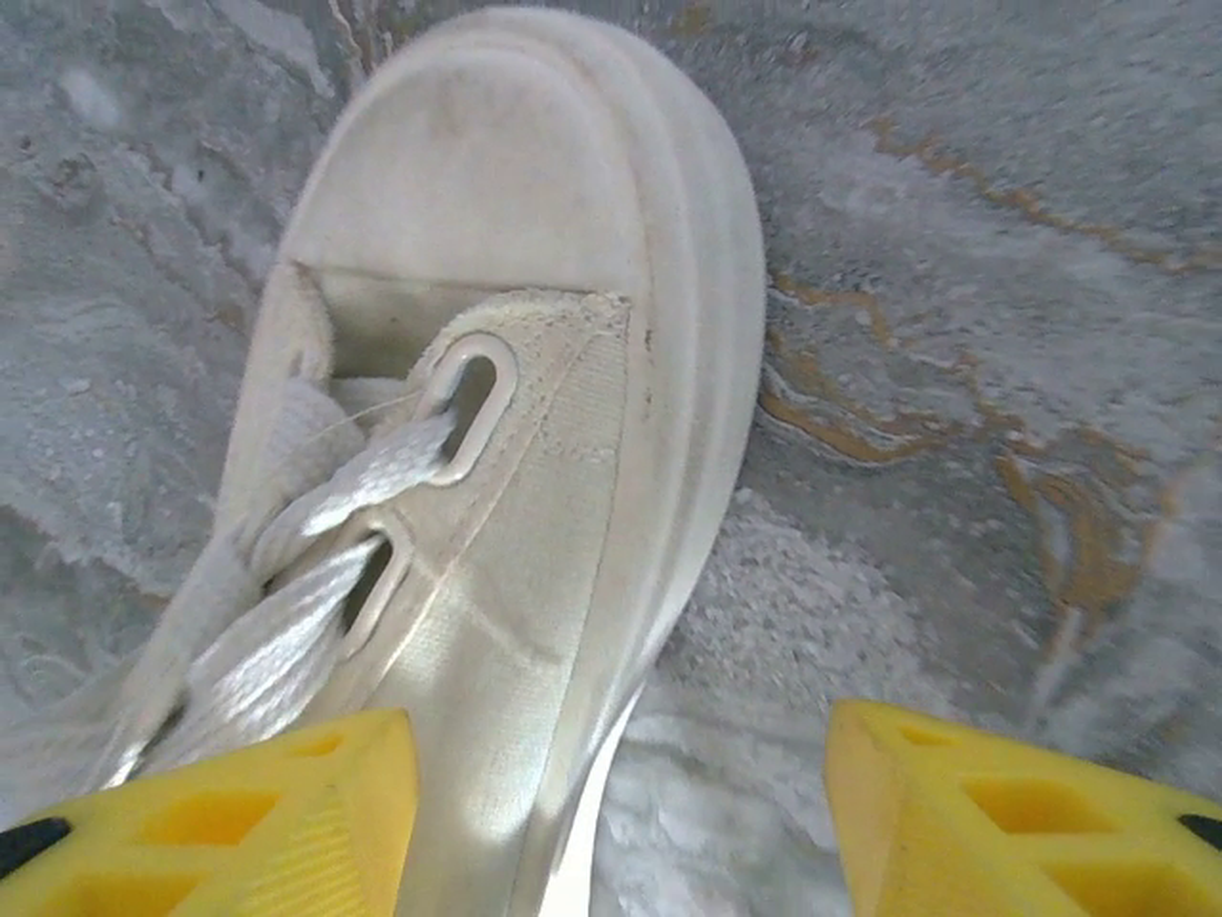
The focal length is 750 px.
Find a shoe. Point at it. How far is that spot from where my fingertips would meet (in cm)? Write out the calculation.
Where the fingertips would meet: pixel (622, 741), depth: about 9.3 cm
Shoe: pixel (468, 543), depth: about 11.0 cm
Ahead = object depth - fingertip depth = 11.0 - 9.3 = 1.7 cm
Right of the fingertips: about -2.2 cm
Down from the fingertips: about -2.3 cm
Distance = sqrt(ahead^2 + right^2 + down^2) = sqrt(1.7^2 + (-2.2)^2 + (-2.3)^2) = 3.6 cm
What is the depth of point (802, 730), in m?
0.140
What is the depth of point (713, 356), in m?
0.119
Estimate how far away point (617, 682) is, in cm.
12.1
